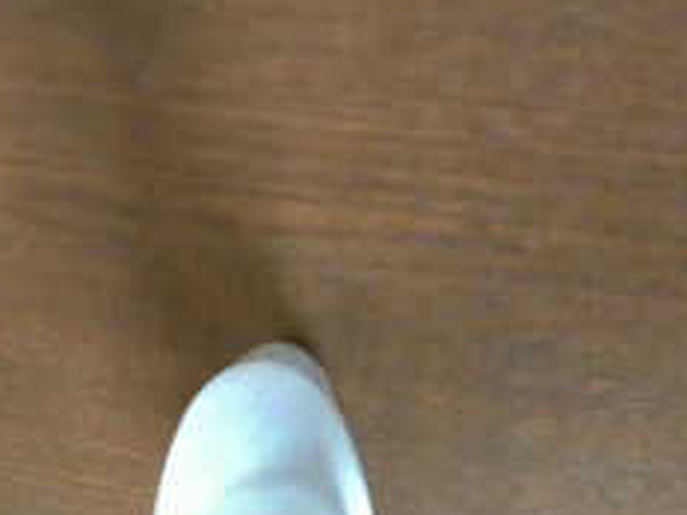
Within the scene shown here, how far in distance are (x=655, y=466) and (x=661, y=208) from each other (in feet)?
0.19

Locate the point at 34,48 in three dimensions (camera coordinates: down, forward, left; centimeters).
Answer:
(-5.3, 23.4, 7.8)

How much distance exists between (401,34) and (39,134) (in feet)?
0.30

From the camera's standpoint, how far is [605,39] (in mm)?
238

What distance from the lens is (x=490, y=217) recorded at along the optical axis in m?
0.23

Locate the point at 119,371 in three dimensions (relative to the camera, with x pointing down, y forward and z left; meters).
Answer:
(0.028, 0.229, 0.055)

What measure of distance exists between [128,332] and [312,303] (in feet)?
0.15

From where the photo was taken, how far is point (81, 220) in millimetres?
231

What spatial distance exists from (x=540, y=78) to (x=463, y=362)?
0.07 m

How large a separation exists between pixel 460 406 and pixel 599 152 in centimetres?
6.6

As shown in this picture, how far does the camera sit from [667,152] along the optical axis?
0.777 ft

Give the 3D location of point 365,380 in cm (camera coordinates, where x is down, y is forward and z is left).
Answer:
(2.9, 23.1, -0.4)

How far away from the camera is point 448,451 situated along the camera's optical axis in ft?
0.76

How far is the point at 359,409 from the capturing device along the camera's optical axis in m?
0.23

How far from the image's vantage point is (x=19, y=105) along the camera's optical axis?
23.3 cm

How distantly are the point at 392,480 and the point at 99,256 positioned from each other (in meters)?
0.09

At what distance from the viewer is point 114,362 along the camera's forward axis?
0.753 feet

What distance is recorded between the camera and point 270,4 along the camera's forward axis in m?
0.24

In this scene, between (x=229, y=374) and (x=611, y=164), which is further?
(x=611, y=164)
